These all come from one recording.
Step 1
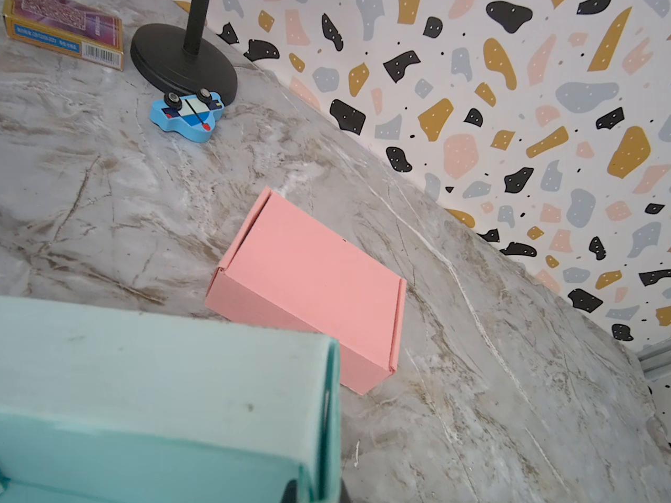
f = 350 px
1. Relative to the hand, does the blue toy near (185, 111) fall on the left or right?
left
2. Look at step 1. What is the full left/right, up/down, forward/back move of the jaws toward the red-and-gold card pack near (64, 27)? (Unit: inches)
left: 9, then up: 6, then forward: 13
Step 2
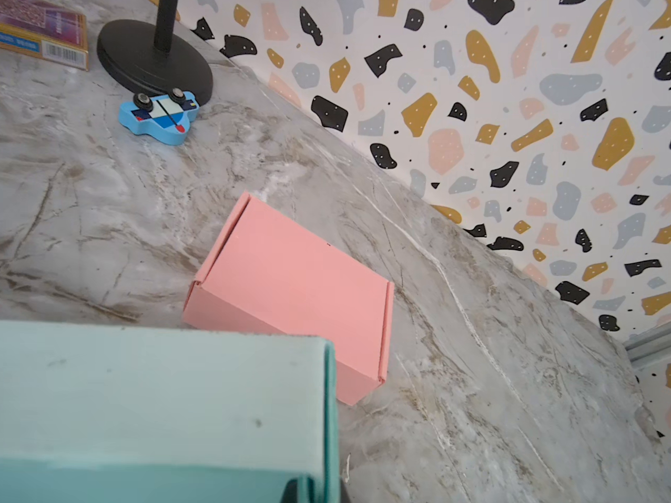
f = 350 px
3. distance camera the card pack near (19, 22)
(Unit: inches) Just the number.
12
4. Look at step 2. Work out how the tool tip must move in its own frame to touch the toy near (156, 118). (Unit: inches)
left: 5, then up: 3, then forward: 12
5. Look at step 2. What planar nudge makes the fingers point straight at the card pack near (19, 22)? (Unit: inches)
left: 10, then up: 6
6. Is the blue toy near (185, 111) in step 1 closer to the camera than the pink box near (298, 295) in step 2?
no
